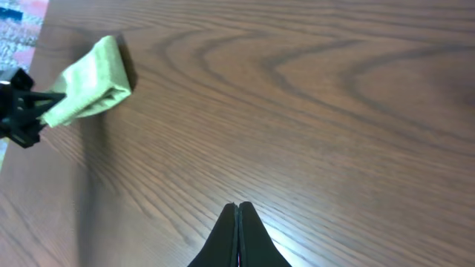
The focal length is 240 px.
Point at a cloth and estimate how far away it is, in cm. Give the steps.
Position in the image: (93, 81)
Edges: (47, 124), (122, 60)
Size in the image = √((122 - 47)² + (124 - 60)²) = 99 px
Actual size ≈ 16.2 cm
Distance from the camera = focal length · actual size / size in the image = 240 · 16.2 / 99 = 39.3 cm
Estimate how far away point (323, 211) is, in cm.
23.8
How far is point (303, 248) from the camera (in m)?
0.243
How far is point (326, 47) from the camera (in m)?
0.258
